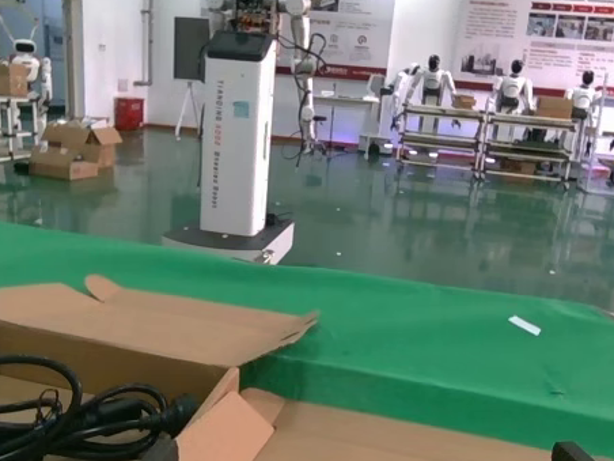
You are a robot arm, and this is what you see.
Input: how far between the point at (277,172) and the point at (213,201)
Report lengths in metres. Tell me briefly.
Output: It comes to 2.82 metres.
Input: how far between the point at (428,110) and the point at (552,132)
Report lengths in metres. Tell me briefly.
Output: It comes to 1.36 metres.
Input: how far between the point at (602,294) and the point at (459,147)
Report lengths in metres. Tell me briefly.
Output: It comes to 3.23 metres.
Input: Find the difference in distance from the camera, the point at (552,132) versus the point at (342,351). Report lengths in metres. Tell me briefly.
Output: Around 5.11 metres, I think.
